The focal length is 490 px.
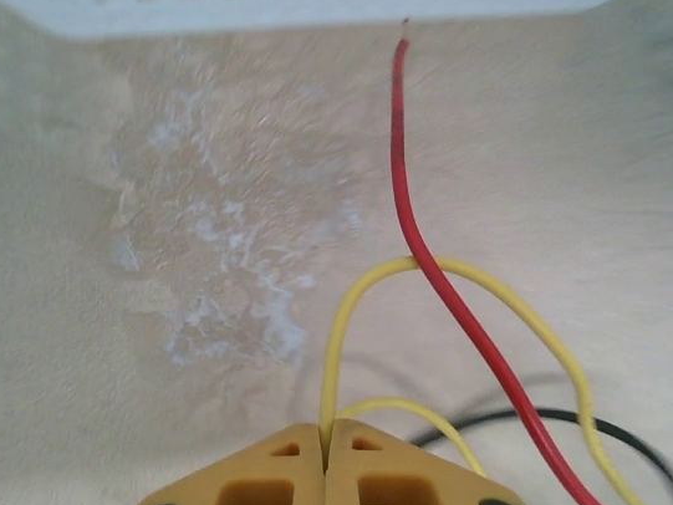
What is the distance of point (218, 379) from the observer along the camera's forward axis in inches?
5.53

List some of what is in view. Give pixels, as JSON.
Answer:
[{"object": "yellow cable", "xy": [331, 376]}, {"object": "black cable", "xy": [562, 416]}, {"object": "red cable", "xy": [399, 136]}]

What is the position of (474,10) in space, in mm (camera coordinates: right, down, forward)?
(48, -84, 173)

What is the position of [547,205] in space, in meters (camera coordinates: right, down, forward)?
(0.072, -0.016, 0.167)

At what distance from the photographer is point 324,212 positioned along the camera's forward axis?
6.08 inches

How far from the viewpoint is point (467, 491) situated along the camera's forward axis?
0.213 feet

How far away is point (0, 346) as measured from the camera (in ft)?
0.44

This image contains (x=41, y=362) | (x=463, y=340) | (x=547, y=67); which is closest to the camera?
(x=41, y=362)

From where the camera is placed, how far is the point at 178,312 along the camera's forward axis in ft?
0.47

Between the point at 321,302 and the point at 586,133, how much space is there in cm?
11.2

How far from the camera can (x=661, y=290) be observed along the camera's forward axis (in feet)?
0.55

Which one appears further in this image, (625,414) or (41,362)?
(625,414)

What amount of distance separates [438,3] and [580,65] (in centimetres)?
5.8

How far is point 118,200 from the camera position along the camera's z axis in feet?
0.48

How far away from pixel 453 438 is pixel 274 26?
0.14 meters

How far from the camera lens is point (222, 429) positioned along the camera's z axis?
0.14 m

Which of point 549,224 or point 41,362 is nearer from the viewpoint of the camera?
point 41,362

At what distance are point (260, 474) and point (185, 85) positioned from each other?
0.415ft
